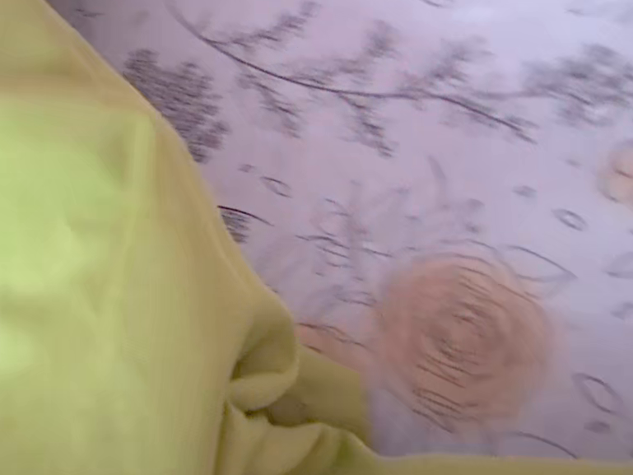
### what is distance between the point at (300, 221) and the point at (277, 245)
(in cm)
1.0 cm

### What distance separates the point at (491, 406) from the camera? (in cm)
15.0 cm

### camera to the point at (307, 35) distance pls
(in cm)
16.4 cm

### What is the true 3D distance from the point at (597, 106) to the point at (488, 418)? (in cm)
7.4 cm

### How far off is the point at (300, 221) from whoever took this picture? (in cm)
16.3 cm

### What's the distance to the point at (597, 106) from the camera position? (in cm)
14.6 cm

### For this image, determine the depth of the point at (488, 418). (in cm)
15.0 cm

